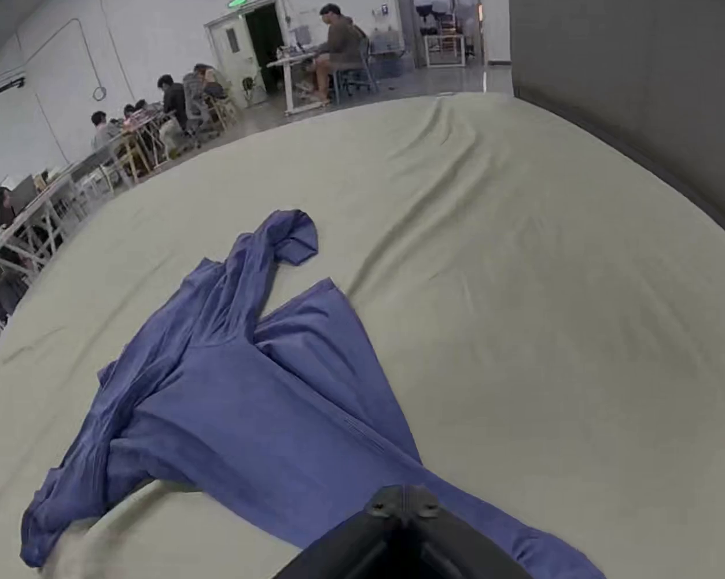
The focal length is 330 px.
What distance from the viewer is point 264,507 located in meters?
0.208

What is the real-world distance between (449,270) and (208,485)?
12.68 inches

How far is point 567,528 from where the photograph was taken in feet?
0.491

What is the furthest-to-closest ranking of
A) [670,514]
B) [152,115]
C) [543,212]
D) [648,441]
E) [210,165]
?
[152,115], [210,165], [543,212], [648,441], [670,514]

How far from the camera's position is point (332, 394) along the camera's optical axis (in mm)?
271

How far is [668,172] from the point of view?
0.436 metres

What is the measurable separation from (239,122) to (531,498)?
5.714 metres

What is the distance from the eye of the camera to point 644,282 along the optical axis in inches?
11.25

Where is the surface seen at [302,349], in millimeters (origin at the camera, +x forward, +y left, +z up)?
(312, 59, -57)

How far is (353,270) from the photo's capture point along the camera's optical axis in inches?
15.48

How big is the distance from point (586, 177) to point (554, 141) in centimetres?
20.0

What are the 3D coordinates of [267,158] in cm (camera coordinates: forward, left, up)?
(84.3, 26.0, 36.0)

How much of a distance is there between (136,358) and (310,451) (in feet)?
0.962

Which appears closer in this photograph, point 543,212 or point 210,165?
point 543,212

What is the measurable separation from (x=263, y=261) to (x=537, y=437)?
36.3 cm

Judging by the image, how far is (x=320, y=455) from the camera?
0.231 m

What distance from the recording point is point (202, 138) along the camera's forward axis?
13.519ft

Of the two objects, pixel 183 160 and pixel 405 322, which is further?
pixel 183 160

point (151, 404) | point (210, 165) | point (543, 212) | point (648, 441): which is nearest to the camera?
point (648, 441)

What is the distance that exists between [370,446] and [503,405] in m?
0.111

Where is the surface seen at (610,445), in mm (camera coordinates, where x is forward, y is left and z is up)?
(181, -188, -113)

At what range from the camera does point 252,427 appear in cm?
26.0

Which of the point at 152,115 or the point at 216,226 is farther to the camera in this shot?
the point at 152,115
